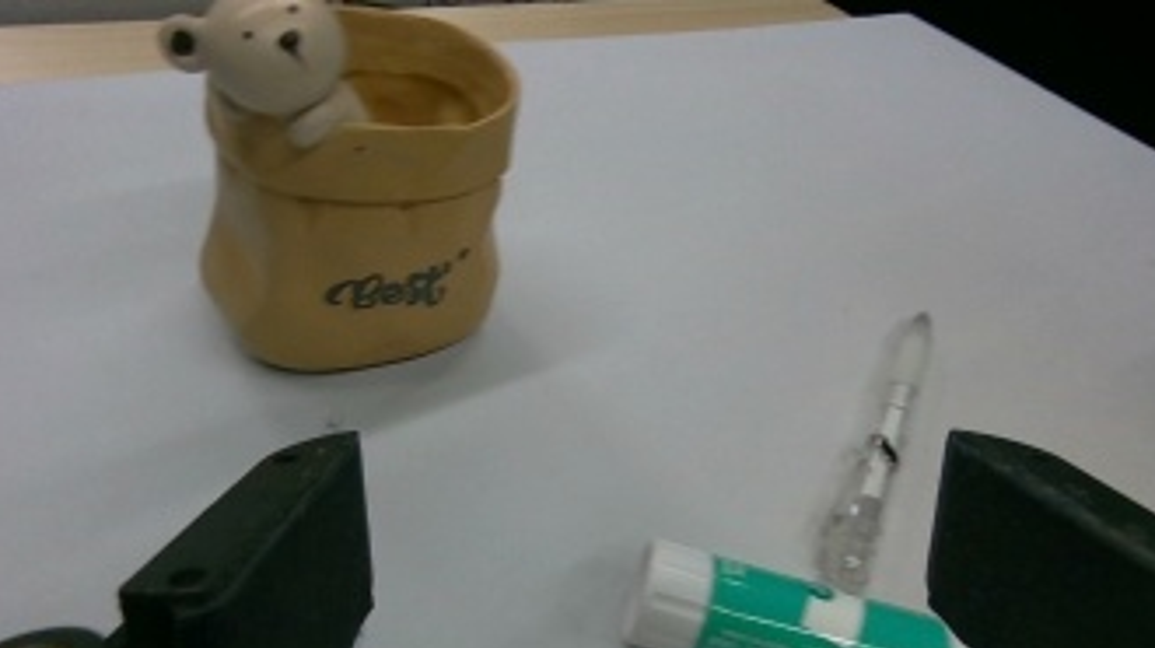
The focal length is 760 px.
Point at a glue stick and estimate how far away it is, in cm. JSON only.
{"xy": [768, 625], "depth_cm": 16.8}
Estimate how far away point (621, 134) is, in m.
0.359
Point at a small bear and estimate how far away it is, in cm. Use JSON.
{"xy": [264, 43], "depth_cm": 14.7}
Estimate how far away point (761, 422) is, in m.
0.245
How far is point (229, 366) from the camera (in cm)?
21.4
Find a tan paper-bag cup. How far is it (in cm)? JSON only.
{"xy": [348, 253], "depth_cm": 18.8}
